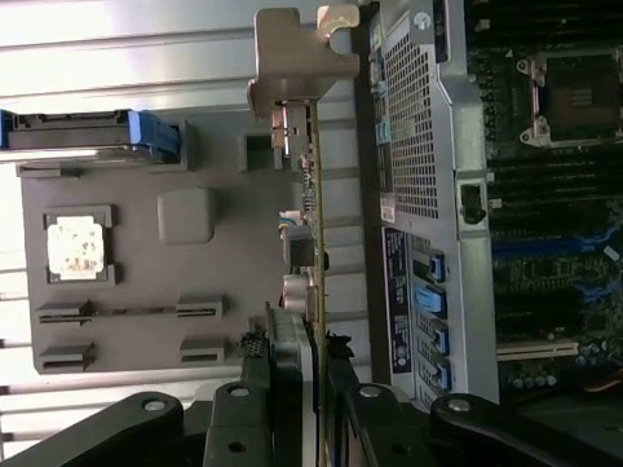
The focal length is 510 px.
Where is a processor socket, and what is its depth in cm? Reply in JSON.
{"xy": [582, 91], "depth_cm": 39.8}
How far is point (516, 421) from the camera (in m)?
0.095
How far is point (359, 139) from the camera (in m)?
0.402
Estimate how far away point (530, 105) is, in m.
0.398
